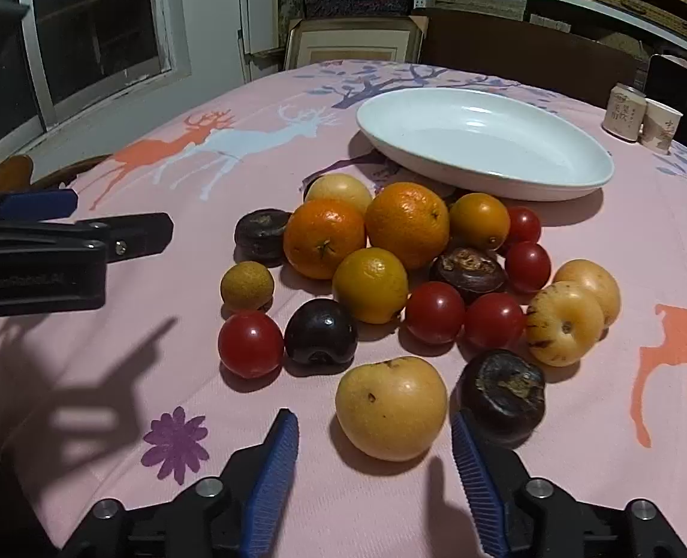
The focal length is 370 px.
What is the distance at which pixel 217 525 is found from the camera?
0.205 feet

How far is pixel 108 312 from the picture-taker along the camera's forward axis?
20.2 centimetres

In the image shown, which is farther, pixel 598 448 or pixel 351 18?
pixel 351 18

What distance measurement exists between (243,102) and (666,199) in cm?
57.2

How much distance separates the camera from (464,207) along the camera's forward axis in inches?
8.06

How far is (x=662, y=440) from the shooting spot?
0.380ft

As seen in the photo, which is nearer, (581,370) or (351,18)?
(581,370)

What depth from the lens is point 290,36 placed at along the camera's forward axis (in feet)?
4.82

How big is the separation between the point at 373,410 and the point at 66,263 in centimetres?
11.1

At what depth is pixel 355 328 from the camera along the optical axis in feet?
0.55

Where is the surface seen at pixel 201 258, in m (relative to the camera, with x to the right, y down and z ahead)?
(-0.095, -0.015, 0.235)

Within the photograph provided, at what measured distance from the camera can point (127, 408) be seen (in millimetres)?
149

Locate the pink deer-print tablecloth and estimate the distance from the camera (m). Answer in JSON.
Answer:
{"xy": [674, 250], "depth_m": 0.227}

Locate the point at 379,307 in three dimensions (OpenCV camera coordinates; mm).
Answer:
(16, 13, 168)

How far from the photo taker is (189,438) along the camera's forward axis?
0.455ft

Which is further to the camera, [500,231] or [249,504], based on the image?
[500,231]

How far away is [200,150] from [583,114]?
605mm

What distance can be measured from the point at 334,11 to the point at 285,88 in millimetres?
1328

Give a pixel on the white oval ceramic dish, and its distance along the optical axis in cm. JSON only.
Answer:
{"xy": [485, 146], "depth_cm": 34.1}

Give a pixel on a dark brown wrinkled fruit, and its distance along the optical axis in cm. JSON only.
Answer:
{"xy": [503, 395], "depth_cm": 12.9}
